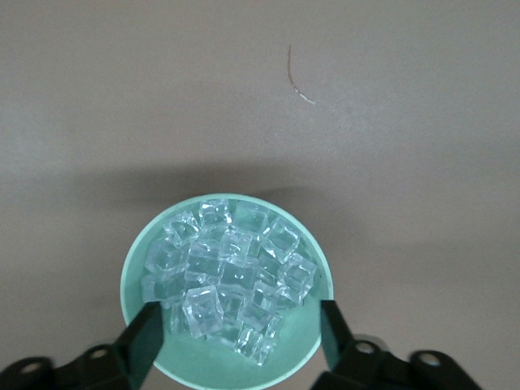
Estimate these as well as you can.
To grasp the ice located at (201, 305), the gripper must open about 2.5 centimetres.
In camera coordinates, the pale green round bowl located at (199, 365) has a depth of 21.7 centimetres.
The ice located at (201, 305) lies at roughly 21.6 centimetres from the camera.
